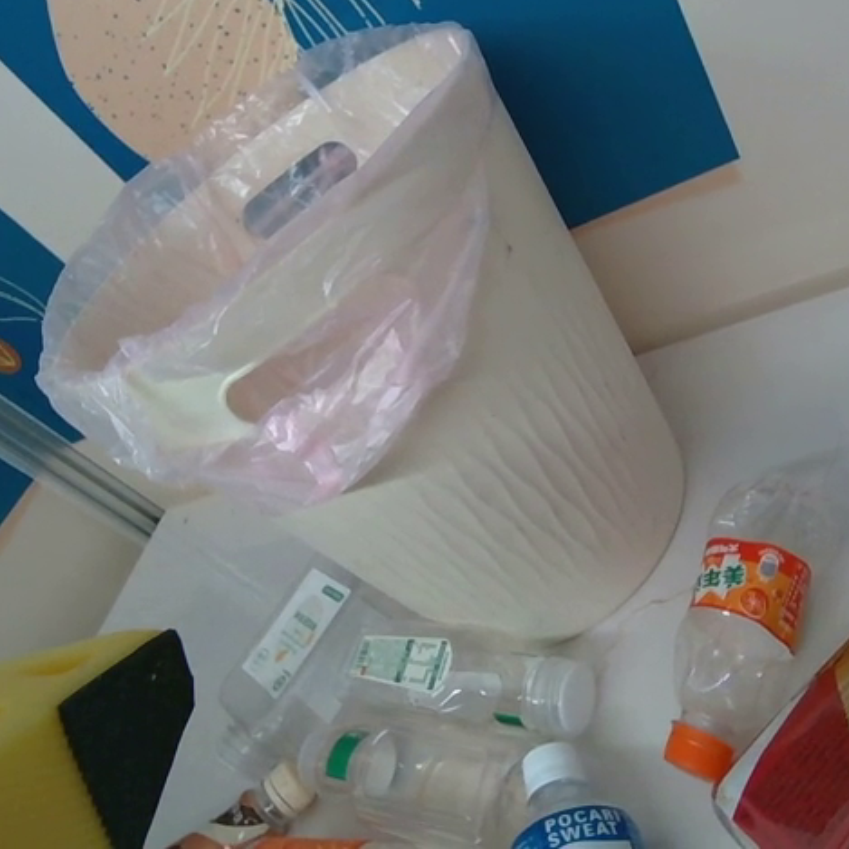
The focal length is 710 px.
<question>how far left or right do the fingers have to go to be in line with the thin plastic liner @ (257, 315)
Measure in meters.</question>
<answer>Left: 0.094 m.</answer>
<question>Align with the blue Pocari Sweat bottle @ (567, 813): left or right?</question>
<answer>Right.</answer>
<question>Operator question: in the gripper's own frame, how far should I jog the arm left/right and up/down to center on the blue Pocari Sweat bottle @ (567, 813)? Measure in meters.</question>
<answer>Right: 0.016 m, down: 0.231 m.</answer>
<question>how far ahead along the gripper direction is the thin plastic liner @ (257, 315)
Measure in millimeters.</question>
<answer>About 160 mm.</answer>
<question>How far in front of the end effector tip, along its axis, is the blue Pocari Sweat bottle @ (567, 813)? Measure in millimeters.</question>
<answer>About 135 mm.</answer>
